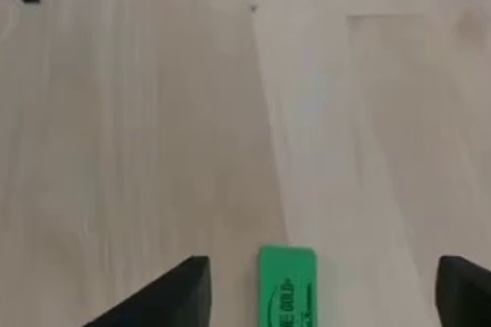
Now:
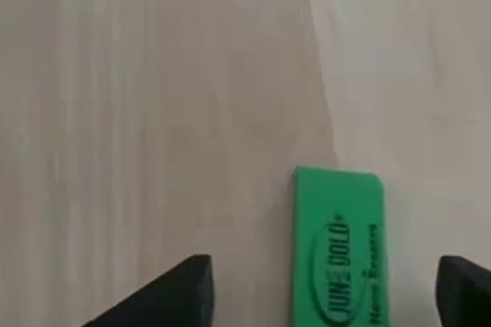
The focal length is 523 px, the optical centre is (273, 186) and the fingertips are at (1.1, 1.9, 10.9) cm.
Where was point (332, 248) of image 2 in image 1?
[283, 300]
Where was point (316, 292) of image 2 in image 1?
out of view
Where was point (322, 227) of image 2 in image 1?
[277, 287]
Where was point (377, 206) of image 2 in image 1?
[313, 271]
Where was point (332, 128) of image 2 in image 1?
[284, 217]
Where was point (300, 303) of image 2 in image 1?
out of view
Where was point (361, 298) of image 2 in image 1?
out of view
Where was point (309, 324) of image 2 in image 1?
out of view
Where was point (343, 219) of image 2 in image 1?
[290, 281]
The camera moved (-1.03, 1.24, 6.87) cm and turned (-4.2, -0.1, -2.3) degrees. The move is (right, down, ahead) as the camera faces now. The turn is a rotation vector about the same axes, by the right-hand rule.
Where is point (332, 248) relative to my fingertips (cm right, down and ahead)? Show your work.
In image 1: (283, 300)
Lens distortion: small
Without the rotation = (283, 300) rotated by (4.2, 0.1, 2.3) degrees = (280, 261)
Shift in x = 280 - 332 = -52 px
Pixels from centre = 280 - 273 = 7 px
Depth = (focal length * move right - pixels from centre * move ahead) / shift = (523 * (-1.03) - 7 * 6.87) / (-52) = (-538.69 - 48.09) / (-52) = -586.78 / (-52) = 11.3 cm
Right of the camera = (x - centre x) * depth / focal length = (332 - 273) * 11.3 / 523 = 1.3 cm
Down from the camera = (y - centre y) * depth / focal length = (248 - 186) * 11.3 / 523 = 1.3 cm
From the fingertips = (right, down, depth) - fingertips = (1.3, 1.3, 11.3) - (1.1, 1.9, 10.9) = (0.2, -0.6, 0.4) cm
Would the fingertips close on that exact spot? maybe
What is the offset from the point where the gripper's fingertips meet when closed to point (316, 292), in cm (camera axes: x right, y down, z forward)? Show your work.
In image 1: out of view, so can't triangulate
Depth by eye ≈ 10.7 cm
Right of the camera = (x - centre x) * depth / focal length = (316 - 273) * 10.7 / 523 = 0.9 cm
Down from the camera = (y - centre y) * depth / focal length = (292 - 186) * 10.7 / 523 = 2.2 cm
From the fingertips = (right, down, depth) - fingertips = (0.9, 2.2, 10.7) - (1.1, 1.9, 10.9) = (-0.2, 0.3, -0.2) cm
Would the fingertips close on that exact spot? yes
